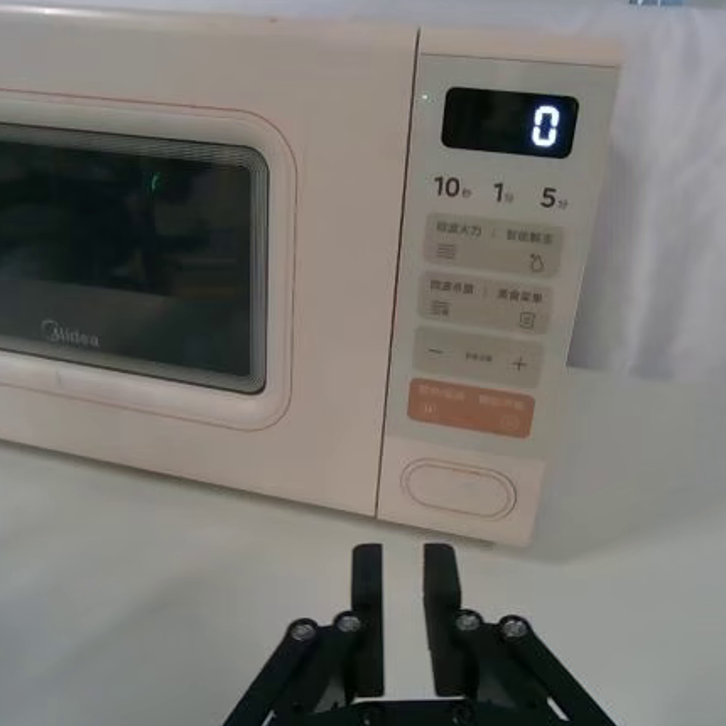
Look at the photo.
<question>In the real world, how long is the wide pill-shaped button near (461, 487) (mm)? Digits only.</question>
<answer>58</answer>
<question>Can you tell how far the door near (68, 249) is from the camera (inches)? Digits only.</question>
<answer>13.5</answer>
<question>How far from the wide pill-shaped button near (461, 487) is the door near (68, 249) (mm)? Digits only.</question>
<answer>235</answer>
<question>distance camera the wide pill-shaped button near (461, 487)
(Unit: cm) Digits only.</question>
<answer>33.3</answer>
